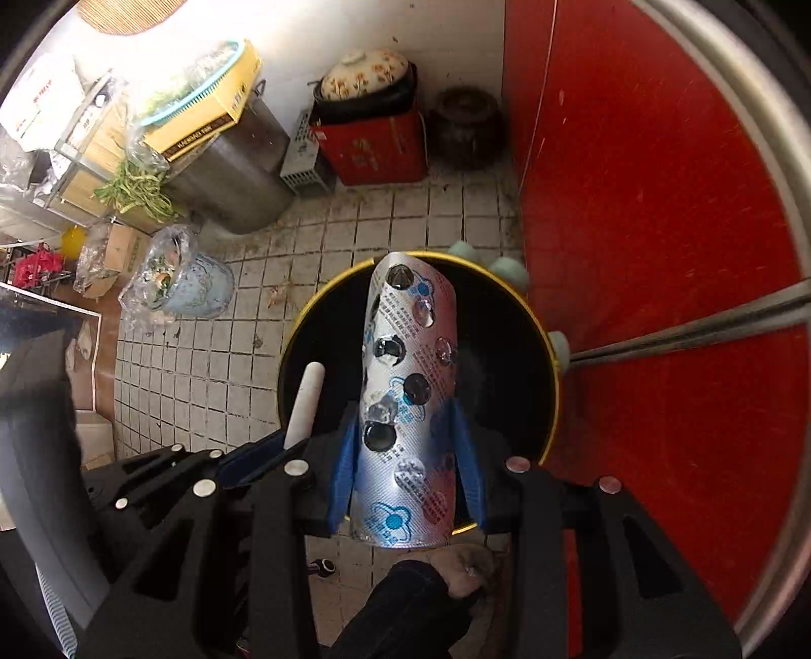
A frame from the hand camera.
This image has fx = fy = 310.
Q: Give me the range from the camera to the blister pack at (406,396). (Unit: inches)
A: 4.4 in
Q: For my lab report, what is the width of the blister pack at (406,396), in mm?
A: 33 mm
